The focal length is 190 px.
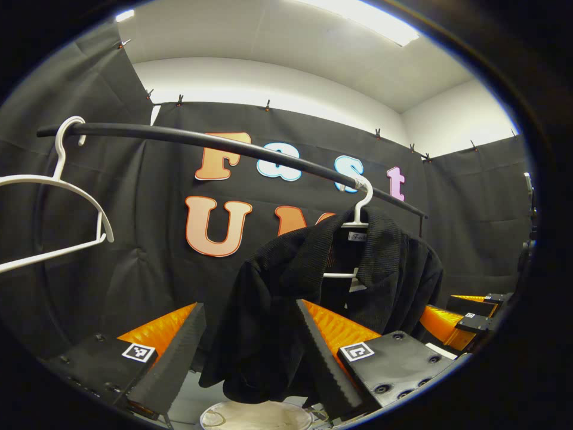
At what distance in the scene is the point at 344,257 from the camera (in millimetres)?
303

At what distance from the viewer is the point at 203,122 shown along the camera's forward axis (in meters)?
0.941

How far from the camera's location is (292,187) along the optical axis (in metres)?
0.962

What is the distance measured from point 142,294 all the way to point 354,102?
6.761 ft

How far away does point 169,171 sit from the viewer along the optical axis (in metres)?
0.843

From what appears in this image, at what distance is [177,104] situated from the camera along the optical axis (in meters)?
0.921

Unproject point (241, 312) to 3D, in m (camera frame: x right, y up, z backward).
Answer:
(-0.071, -0.195, -0.288)

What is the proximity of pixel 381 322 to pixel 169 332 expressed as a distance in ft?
1.026

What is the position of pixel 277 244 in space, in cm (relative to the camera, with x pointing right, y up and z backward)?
(-1.4, -5.6, -31.4)

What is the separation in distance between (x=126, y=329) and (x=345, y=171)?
1481 millimetres

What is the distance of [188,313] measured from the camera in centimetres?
10.3

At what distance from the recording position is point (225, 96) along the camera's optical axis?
102.8 centimetres

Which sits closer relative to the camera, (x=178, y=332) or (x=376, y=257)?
(x=178, y=332)

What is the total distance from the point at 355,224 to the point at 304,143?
0.889 meters

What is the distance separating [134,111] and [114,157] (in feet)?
1.256

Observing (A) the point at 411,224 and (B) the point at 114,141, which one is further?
(A) the point at 411,224

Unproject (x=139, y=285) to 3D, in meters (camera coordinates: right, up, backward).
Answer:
(-0.687, -0.392, -0.656)

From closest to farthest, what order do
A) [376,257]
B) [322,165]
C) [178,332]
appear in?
[178,332], [376,257], [322,165]

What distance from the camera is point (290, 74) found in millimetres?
1223

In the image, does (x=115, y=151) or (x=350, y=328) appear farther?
(x=115, y=151)

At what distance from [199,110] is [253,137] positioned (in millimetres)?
439

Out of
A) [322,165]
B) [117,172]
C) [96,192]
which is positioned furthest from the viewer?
[322,165]

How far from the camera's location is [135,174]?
2.314 feet
